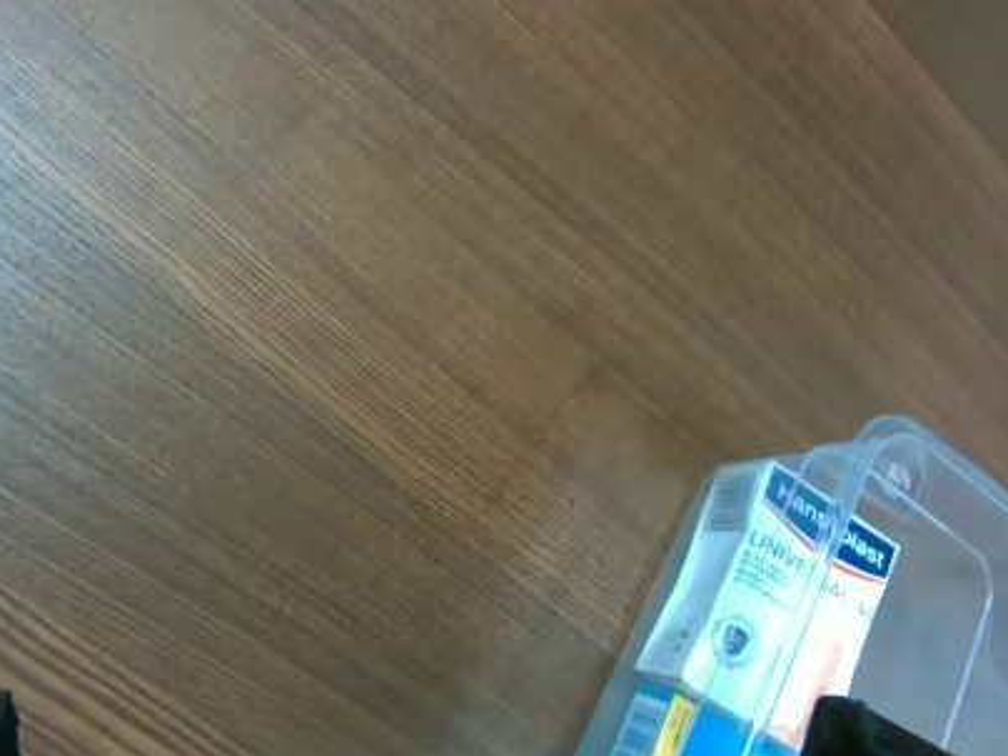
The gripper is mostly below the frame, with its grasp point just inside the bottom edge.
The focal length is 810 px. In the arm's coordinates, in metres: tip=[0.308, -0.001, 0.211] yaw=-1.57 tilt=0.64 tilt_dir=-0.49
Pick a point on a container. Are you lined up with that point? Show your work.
Container: at (867, 575)
Going straight down, the gripper lands at: (213, 594)
Offset right in the picture ≈ 0.275 m
Offset up in the picture ≈ 0.009 m
Picture right, in the arm's axes = (cos(yaw), sin(yaw)) = (cos(-1.57), sin(-1.57)) = (0.001, -1.000)
Picture up, in the arm's axes = (-sin(yaw), cos(yaw)) = (1.000, 0.001)
Move = offset right × picture right + offset up × picture up = 0.275 × (0.001, -1.000) + 0.009 × (1.000, 0.001) = (0.009, -0.275) m
New position = tip + move = (0.308, -0.001) + (0.009, -0.275) = (0.317, -0.276) m
Length of the move = √(0.009² + (-0.275)²) = 0.275 m
Lined up (within 0.02 m)? 0.275 ≥ 0.02, so no
